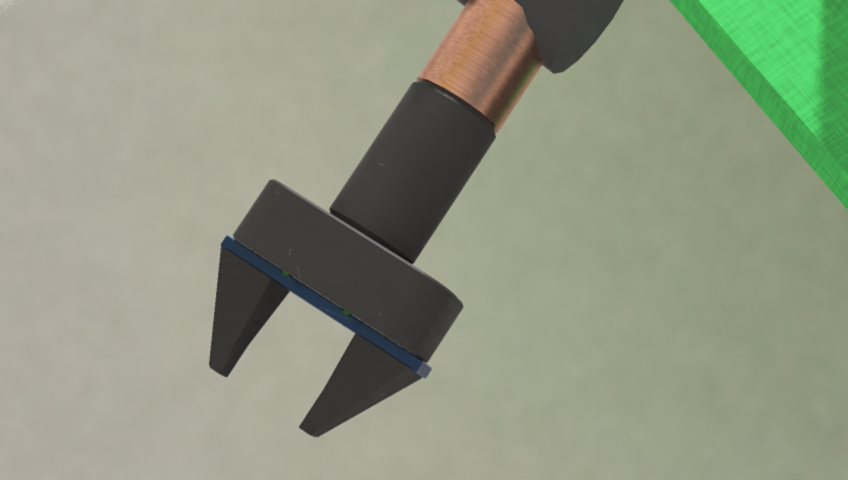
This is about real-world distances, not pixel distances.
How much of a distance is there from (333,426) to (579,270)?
106.3 cm

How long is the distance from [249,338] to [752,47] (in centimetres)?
38.2

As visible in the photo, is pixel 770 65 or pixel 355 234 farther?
pixel 770 65

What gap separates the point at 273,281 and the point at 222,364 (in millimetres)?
45

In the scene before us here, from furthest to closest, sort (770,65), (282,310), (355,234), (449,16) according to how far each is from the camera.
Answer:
(449,16) > (282,310) > (770,65) > (355,234)

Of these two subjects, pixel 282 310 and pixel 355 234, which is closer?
pixel 355 234

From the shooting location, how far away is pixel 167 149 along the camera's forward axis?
6.167ft

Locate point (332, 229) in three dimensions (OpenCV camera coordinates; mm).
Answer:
(-41, -5, 774)

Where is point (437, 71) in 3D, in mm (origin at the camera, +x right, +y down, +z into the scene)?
(6, -77, 789)

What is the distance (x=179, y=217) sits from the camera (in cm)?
185.1

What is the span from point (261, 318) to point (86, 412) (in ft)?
3.338

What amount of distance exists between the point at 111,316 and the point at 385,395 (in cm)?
107.1

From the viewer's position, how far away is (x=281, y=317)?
1.810 m

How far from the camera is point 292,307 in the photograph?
1814mm

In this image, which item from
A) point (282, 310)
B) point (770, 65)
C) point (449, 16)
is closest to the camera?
point (770, 65)

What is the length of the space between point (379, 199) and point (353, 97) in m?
1.134

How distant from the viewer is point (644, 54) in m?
1.918

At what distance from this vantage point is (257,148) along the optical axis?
1.880m

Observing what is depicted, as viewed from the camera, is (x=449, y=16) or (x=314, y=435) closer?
(x=314, y=435)

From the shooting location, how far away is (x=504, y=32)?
0.785 meters

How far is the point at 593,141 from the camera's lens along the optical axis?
188.0 cm

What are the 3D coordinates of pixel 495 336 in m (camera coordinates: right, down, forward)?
(0.074, 0.100, 1.801)

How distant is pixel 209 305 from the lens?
181.5 cm
